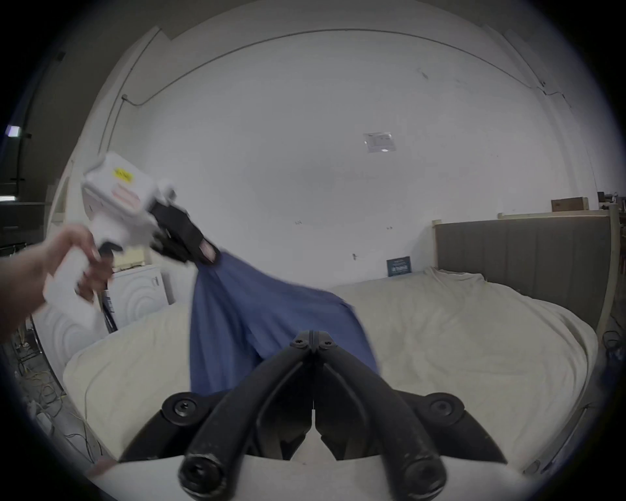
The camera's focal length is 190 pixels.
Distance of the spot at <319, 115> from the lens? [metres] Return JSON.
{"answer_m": 1.2}
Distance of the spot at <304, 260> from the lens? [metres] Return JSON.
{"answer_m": 1.3}
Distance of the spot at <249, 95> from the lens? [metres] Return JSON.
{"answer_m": 1.2}
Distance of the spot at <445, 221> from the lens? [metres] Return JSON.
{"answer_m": 1.2}
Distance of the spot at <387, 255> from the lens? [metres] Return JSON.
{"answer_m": 1.2}
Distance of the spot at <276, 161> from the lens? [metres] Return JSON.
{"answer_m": 1.2}
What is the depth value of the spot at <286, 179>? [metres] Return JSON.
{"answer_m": 1.2}
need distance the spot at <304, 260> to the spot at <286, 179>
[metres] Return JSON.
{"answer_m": 0.6}
